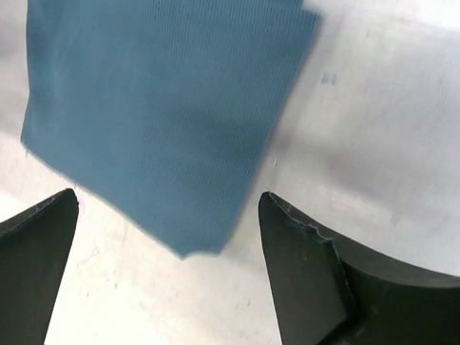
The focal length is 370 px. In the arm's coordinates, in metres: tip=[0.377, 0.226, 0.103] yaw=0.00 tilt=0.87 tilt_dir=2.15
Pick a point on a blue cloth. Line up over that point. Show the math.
Blue cloth: pixel (170, 31)
Going straight down, the gripper lands at: (249, 165)
Offset right in the image: about -0.052 m
Offset up in the image: about 0.077 m
Image right, in the arm's axes = (cos(yaw), sin(yaw)) = (cos(0.00), sin(0.00)) = (1.000, 0.000)
Image up, in the arm's axes = (-sin(yaw), cos(yaw)) = (0.000, 1.000)
Move = offset right * image right + offset up * image up = -0.052 * (1.000, 0.000) + 0.077 * (0.000, 1.000) = (-0.052, 0.077) m
Target = tip + move = (0.377, 0.226) + (-0.052, 0.077) = (0.325, 0.303) m
Length of the move = sqrt((-0.052)^2 + 0.077^2) = 0.093 m
Lined up before the move (within 0.02 m)? 0.093 >= 0.02, so no
